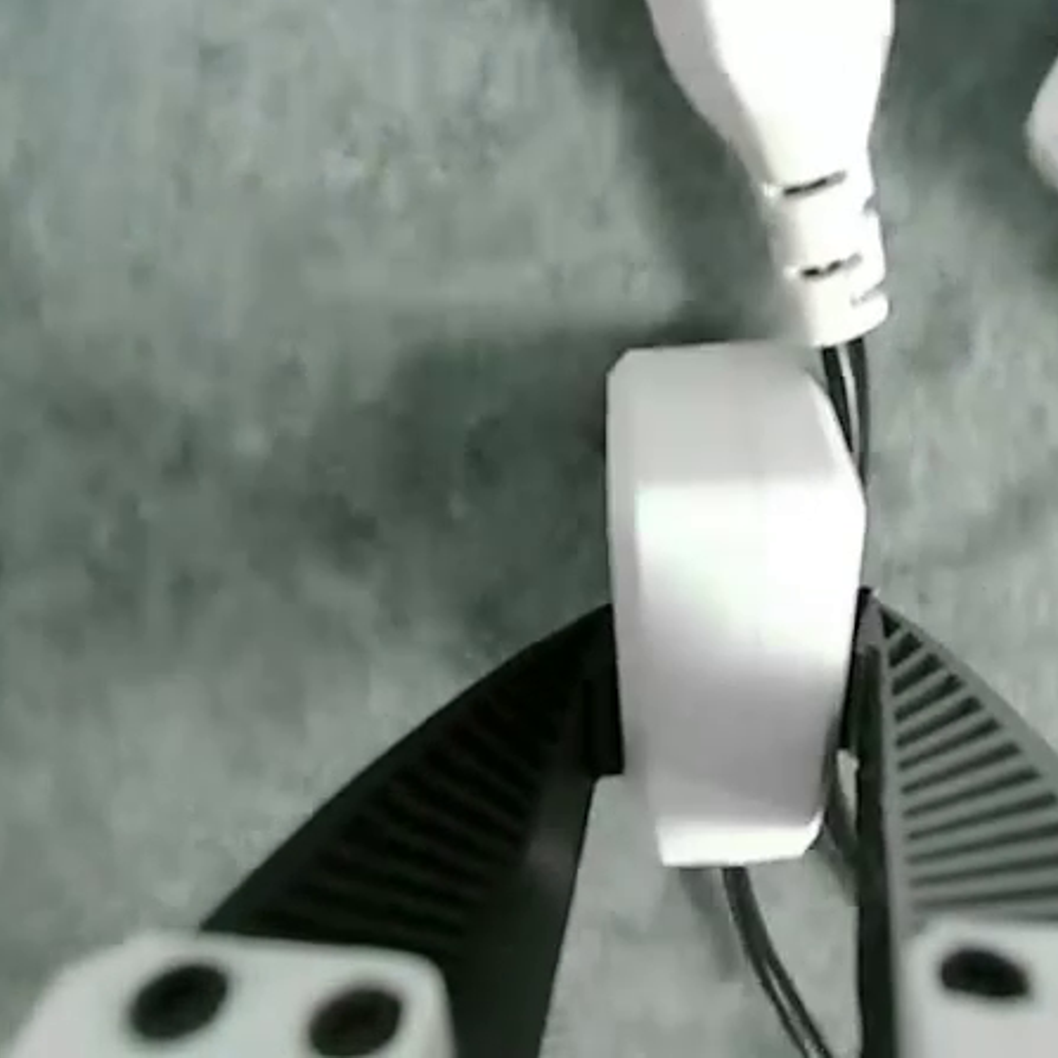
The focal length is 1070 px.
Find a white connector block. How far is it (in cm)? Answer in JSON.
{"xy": [742, 573], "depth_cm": 9.6}
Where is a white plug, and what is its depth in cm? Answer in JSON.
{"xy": [772, 15], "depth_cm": 8.2}
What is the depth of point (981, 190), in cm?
10.0
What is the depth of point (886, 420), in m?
0.112
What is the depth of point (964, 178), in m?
0.100
